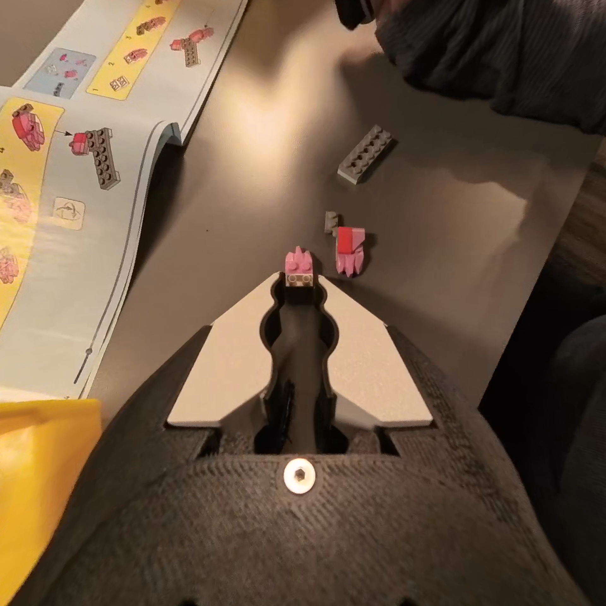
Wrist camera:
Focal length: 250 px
pixel (306, 110) camera range	8 inches
excess range of pixel (190, 56) relative to pixel (605, 566)	3 inches
pixel (61, 158) distance from lens	6 inches
camera-to-pixel (293, 197) distance	7 inches
distance camera to pixel (352, 379)	3 inches
pixel (256, 60) range from camera	8 inches
